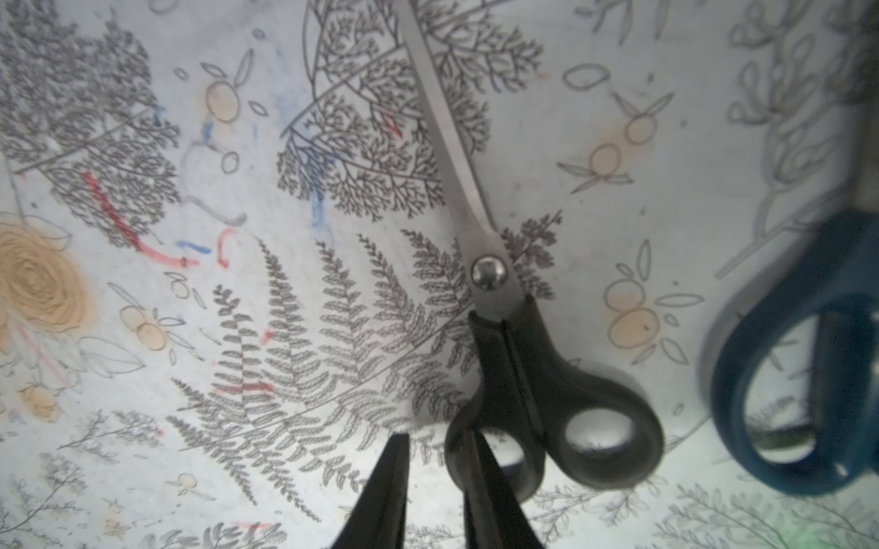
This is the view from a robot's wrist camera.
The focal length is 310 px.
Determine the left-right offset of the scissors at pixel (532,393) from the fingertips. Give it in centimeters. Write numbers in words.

Right by three centimetres.

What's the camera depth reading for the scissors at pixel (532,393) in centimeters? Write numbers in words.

Nine centimetres.

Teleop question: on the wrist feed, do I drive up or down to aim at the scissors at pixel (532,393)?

Up.

